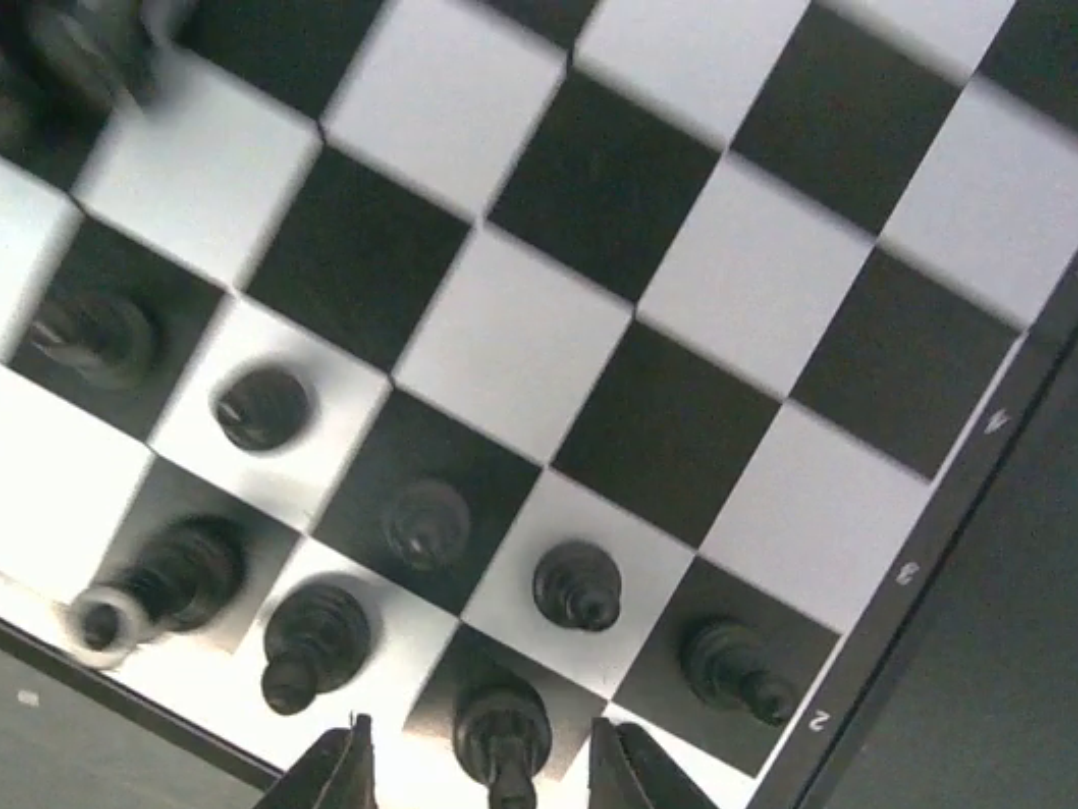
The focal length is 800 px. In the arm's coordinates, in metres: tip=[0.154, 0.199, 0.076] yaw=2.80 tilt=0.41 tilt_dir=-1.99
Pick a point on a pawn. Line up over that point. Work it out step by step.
Pawn: at (316, 632)
Going straight down, the gripper lands at: (472, 663)
Gap right in the picture ≈ -0.026 m
Gap up in the picture ≈ 0.009 m
Picture right, in the arm's axes = (cos(yaw), sin(yaw)) = (cos(2.80), sin(2.80)) = (-0.942, 0.335)
Picture up, in the arm's axes = (-sin(yaw), cos(yaw)) = (-0.335, -0.942)
Move = gap right × picture right + gap up × picture up = -0.026 × (-0.942, 0.335) + 0.009 × (-0.335, -0.942) = (0.021, -0.017) m
Goal = tip + move = (0.154, 0.199) + (0.021, -0.017) = (0.175, 0.182) m
Length of the move = √(0.021² + (-0.017)²) = 0.027 m
Lined up to begin with (within 0.02 m)? 0.027 ≥ 0.02, so no
